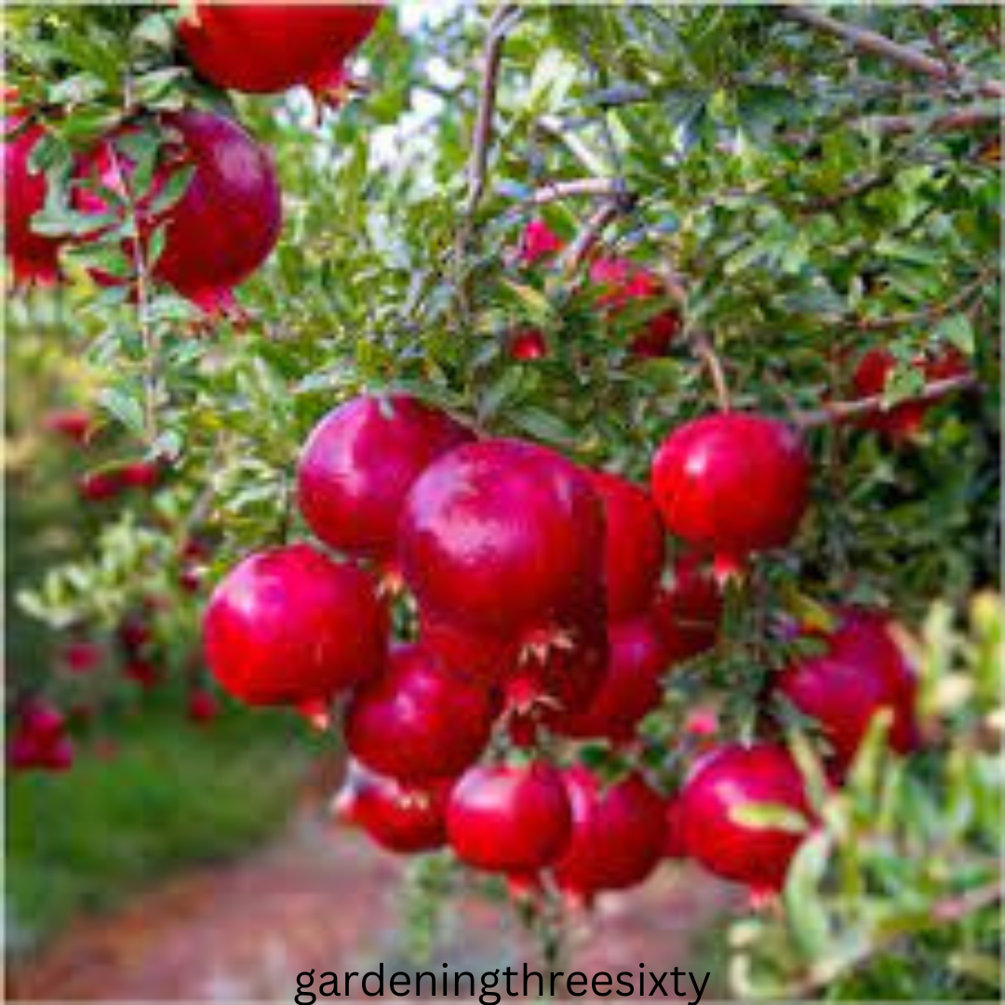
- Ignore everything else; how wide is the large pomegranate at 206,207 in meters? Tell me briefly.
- 0.09 m or so.
